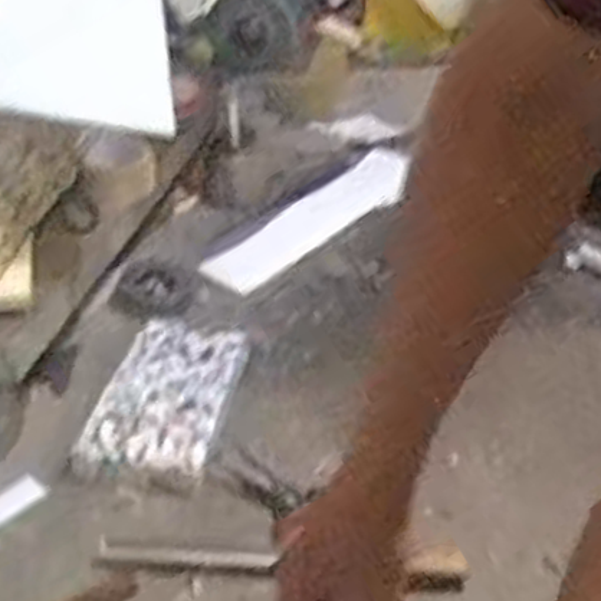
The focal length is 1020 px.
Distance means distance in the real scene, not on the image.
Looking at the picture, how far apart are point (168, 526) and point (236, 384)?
0.231m

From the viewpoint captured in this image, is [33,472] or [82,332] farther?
[82,332]

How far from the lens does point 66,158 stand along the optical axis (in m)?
1.304

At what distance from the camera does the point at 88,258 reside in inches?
52.43

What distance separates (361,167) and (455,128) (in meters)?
0.200

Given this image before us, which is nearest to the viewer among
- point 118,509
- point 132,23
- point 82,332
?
point 118,509

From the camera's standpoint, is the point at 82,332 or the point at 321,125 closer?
the point at 82,332

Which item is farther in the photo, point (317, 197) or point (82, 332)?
point (317, 197)

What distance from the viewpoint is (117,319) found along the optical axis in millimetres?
1463

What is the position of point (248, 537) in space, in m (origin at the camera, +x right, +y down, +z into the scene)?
(-0.060, 0.264, 1.144)

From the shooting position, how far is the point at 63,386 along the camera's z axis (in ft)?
4.298

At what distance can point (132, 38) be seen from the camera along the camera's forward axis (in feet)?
5.477

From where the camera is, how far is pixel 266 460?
4.016ft

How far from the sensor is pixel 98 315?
4.715ft

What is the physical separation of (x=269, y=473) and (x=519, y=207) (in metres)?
0.789

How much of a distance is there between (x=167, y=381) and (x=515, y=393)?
22.65 inches

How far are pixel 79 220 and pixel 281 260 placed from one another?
0.390 m

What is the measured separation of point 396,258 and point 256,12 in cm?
60.8

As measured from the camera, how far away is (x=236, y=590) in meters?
1.068

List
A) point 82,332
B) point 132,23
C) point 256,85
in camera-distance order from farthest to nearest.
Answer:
point 256,85 > point 132,23 > point 82,332

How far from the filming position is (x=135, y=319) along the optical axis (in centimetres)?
147.4

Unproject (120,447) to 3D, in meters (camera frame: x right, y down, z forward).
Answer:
(-0.214, 0.174, 1.197)

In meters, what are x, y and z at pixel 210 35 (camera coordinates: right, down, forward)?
(-0.165, -0.485, 1.853)
